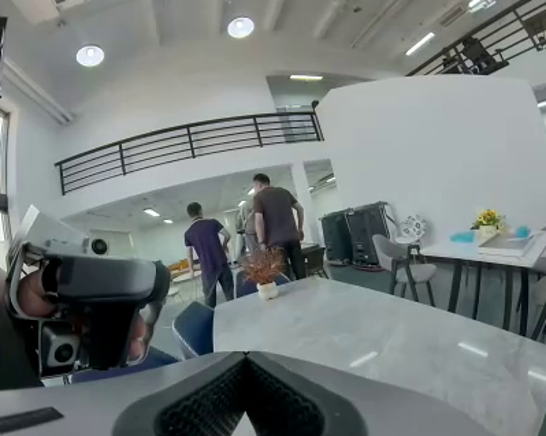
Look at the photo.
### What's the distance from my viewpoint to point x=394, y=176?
324.8cm

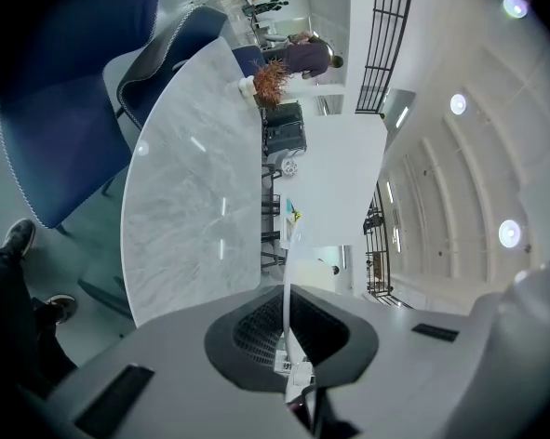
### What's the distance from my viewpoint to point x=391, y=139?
421.2cm

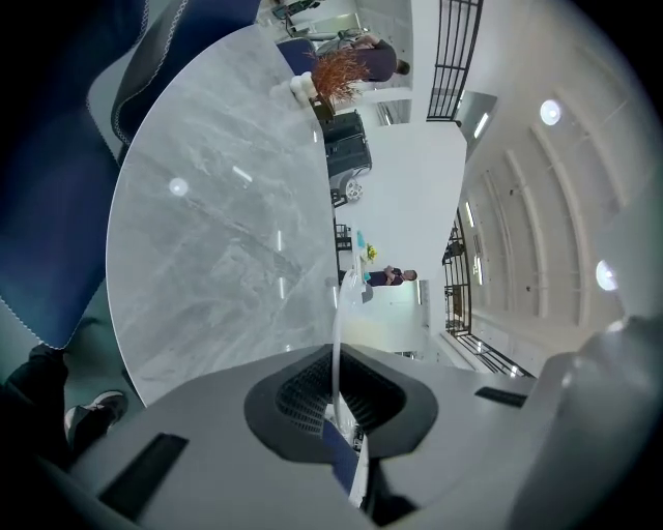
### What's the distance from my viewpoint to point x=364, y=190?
310.7cm

